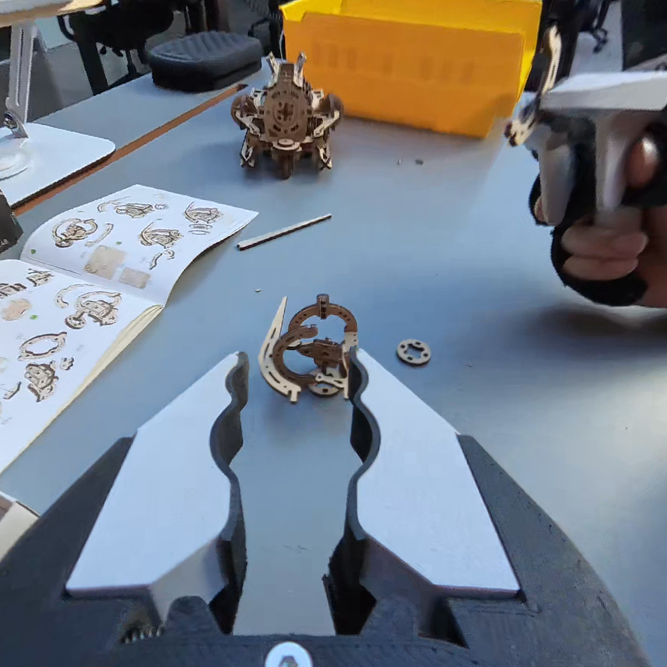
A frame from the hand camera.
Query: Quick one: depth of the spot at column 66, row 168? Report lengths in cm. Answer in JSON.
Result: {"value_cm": 42.8}
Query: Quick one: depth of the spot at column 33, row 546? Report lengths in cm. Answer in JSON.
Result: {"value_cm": 6.0}
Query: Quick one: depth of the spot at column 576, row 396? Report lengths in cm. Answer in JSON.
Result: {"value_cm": 25.3}
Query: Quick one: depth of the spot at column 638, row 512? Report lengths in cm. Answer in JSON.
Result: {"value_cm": 19.9}
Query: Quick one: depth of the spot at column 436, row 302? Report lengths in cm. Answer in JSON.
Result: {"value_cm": 31.1}
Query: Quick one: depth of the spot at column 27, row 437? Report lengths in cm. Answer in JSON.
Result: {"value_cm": 19.7}
